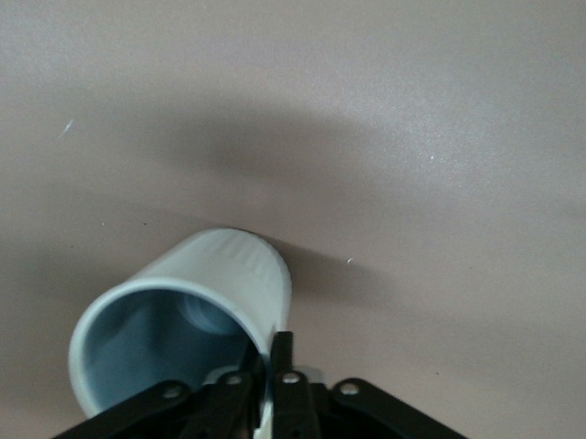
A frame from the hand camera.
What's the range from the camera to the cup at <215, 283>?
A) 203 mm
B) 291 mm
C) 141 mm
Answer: C) 141 mm
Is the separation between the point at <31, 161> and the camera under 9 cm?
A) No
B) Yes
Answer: A) No
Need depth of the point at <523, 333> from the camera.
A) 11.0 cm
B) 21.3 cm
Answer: B) 21.3 cm
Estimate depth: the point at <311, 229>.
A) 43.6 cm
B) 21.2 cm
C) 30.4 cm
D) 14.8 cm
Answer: B) 21.2 cm
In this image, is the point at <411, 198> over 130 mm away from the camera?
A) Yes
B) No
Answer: A) Yes
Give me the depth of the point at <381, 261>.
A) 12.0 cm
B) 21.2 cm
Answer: B) 21.2 cm
